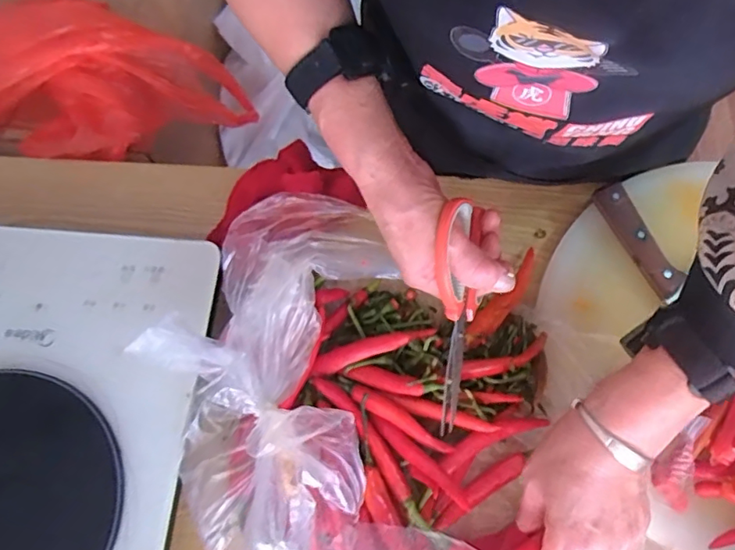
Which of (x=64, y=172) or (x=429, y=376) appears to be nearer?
(x=429, y=376)

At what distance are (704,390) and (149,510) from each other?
39.7cm

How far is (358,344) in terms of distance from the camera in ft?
1.53

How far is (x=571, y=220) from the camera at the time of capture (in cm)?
51.7

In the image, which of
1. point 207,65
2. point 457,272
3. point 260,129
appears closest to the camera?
point 457,272

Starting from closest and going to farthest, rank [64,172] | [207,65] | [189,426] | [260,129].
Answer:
[189,426]
[64,172]
[207,65]
[260,129]

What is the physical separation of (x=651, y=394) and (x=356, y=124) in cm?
26.0

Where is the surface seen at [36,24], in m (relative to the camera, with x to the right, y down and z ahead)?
(-0.337, -0.261, 0.601)

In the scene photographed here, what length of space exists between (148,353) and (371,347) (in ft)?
0.56

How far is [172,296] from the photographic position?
475 mm

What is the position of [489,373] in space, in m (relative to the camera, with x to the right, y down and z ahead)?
(0.104, 0.083, 0.451)

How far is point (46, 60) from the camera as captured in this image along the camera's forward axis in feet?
1.95

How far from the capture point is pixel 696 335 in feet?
0.99

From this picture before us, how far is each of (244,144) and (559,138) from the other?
0.54 metres

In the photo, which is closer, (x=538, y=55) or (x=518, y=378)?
(x=538, y=55)

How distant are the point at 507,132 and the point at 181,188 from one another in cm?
35.3

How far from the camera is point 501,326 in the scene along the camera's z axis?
47.7 centimetres

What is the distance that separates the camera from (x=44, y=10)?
60.6 cm

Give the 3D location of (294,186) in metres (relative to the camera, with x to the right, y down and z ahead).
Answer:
(-0.066, -0.084, 0.518)

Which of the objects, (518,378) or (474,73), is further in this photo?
(518,378)

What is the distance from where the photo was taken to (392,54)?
39.5cm

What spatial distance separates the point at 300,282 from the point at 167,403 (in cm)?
14.7

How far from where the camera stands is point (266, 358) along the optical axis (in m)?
0.41
